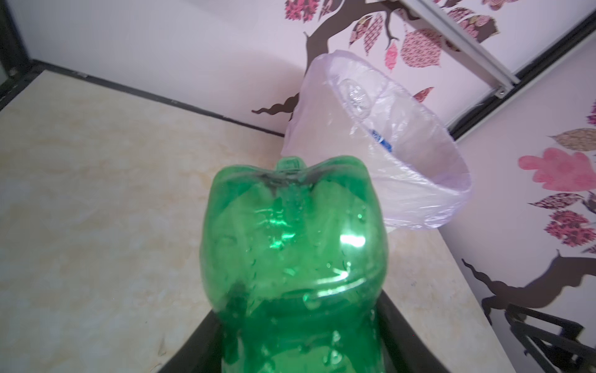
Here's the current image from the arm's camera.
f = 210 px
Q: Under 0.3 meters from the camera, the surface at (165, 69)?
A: no
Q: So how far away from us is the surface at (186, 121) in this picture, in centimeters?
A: around 49.7 centimeters
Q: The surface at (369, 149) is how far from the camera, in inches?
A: around 8.3 inches
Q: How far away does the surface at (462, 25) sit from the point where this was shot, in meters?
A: around 0.532 meters
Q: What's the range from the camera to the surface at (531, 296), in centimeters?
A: around 58.5 centimeters
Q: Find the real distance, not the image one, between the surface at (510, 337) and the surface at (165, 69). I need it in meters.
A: around 1.150 meters
